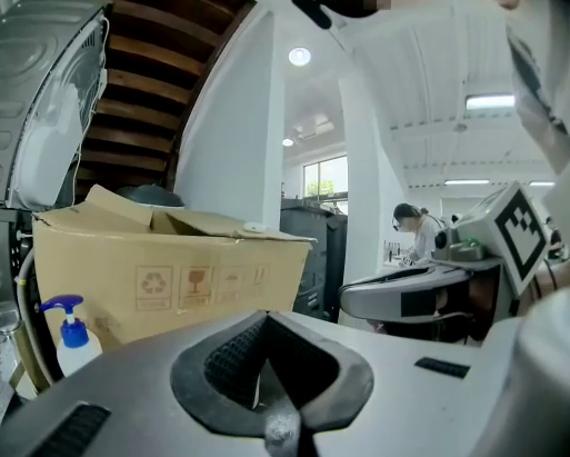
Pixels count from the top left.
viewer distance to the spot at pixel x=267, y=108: 0.646 meters
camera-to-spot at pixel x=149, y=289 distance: 0.169 meters
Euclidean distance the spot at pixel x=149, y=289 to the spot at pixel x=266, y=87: 0.910 meters
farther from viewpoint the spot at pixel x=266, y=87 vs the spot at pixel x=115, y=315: the spot at pixel x=266, y=87
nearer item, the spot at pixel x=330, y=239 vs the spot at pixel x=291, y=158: the spot at pixel x=330, y=239
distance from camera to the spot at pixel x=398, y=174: 3.594 meters
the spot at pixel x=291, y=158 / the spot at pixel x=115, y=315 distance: 6.019 meters
